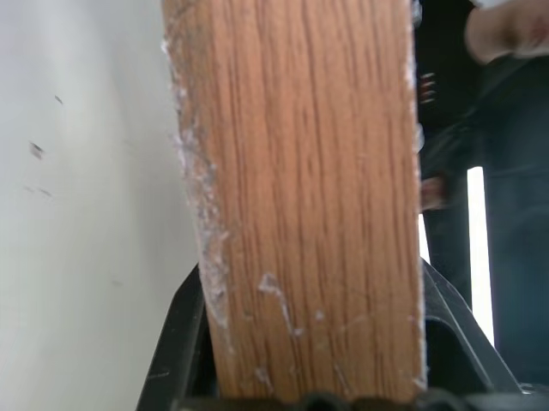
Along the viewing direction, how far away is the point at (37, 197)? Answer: About 0.165 metres.
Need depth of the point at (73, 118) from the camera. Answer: About 0.190 metres.
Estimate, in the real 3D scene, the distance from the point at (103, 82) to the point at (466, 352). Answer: About 0.236 metres.
